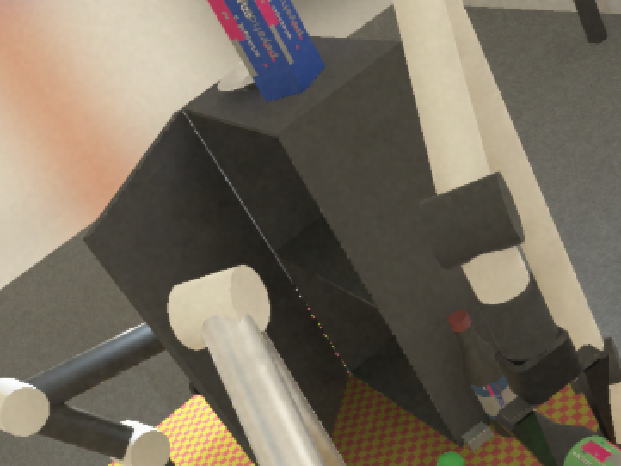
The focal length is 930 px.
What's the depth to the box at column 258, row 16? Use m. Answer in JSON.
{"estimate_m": 1.23}

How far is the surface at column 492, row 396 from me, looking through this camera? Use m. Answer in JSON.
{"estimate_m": 1.38}

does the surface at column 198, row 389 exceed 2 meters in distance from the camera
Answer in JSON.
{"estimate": false}

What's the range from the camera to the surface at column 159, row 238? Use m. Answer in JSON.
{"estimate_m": 1.36}

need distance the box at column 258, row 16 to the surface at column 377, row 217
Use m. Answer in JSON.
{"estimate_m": 0.31}

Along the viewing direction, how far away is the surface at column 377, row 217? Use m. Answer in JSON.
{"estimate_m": 1.29}

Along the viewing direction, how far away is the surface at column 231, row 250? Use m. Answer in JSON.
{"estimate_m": 1.52}

